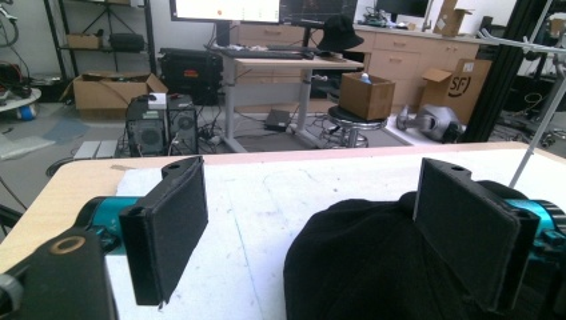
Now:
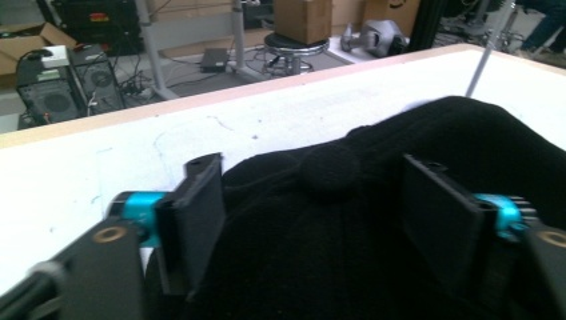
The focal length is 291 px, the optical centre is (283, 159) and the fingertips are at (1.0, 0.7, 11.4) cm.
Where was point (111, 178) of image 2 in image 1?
[237, 199]
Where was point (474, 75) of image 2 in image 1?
[516, 173]
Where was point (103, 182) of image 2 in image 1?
[232, 201]
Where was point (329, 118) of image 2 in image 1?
[392, 185]
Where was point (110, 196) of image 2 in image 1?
[239, 211]
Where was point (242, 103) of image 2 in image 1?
[324, 163]
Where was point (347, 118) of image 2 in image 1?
[406, 187]
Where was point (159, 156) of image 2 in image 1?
[268, 191]
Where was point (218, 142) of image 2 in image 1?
[308, 188]
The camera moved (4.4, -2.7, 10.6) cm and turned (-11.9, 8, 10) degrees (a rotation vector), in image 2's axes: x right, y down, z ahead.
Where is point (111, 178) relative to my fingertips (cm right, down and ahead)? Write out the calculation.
In image 1: (237, 199)
Lens distortion: small
With the camera's turn undone = (237, 199) rotated by (11.9, -8, -10) degrees = (197, 150)
Parallax in x = 197 - 111 = 86 px
Pixels from centre = 197 - 283 = -86 px
Depth = (focal length × move right - pixels from centre × move ahead) / parallax = (291 × 4.4 - (-86) × 10.6) / 86 = (1280.4 - (-911.6)) / 86 = 2192 / 86 = 25.5 cm
Right of the camera = (x - centre x) × depth / focal length = (111 - 283) × 25.5 / 291 = -15.1 cm
Down from the camera = (y - centre y) × depth / focal length = (178 - 159) × 25.5 / 291 = 1.7 cm
From the fingertips = (right, down, depth) - fingertips = (-15.1, 1.7, 25.5) - (1.0, 0.7, 11.4) = (-16.1, 1.0, 14.1) cm
Between the fingers? no
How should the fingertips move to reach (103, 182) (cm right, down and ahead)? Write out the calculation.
In image 1: (232, 201)
Lens distortion: small
With the camera's turn undone = (232, 201) rotated by (11.9, -8, -10) degrees = (193, 153)
Parallax in x = 193 - 103 = 90 px
Pixels from centre = 193 - 283 = -90 px
Depth = (focal length × move right - pixels from centre × move ahead) / parallax = (291 × 4.4 - (-90) × 10.6) / 90 = (1280.4 - (-954)) / 90 = 2234.4 / 90 = 24.8 cm
Right of the camera ≈ -15.5 cm
Down from the camera ≈ 1.9 cm
From the fingertips = (right, down, depth) - fingertips = (-15.5, 1.9, 24.8) - (1.0, 0.7, 11.4) = (-16.5, 1.2, 13.4) cm
Between the fingers? no
